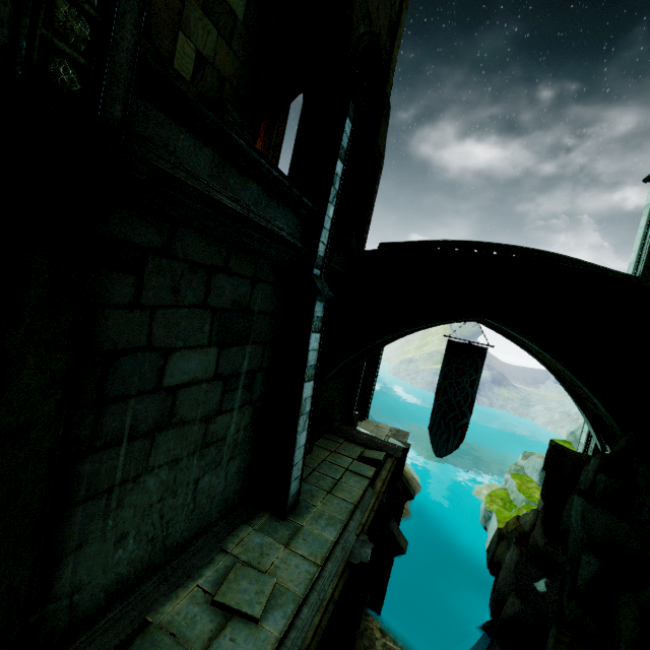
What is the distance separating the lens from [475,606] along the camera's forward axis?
1437 cm

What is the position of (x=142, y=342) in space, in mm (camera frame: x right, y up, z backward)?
(-2283, -223, -4070)

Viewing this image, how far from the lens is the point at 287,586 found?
5645mm

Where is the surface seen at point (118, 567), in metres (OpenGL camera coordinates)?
(-2.87, -3.36, -4.51)

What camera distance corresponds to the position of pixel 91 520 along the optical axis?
3971mm

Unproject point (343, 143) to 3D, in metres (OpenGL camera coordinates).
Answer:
(0.42, 4.08, -7.32)

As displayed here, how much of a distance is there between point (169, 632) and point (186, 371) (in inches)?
142

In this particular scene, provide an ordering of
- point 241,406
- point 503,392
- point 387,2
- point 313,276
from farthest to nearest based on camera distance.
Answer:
point 503,392
point 387,2
point 313,276
point 241,406

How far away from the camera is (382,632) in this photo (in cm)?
1153

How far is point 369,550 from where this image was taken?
6.97 meters

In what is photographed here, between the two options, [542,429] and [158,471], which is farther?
[542,429]

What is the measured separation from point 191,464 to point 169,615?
2.04 meters

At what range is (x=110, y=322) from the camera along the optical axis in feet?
11.9

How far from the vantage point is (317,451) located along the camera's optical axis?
11.0m

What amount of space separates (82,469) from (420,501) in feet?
73.6

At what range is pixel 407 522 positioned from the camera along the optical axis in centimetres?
1859

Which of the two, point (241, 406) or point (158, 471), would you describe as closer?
point (158, 471)

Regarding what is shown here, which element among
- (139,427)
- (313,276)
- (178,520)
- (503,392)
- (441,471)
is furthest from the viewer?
(503,392)

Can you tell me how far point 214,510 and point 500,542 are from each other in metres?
14.8

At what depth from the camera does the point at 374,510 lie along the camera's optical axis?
864cm

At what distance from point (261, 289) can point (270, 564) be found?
5.10 meters

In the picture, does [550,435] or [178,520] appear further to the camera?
[550,435]

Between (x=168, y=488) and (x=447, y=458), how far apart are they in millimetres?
44535
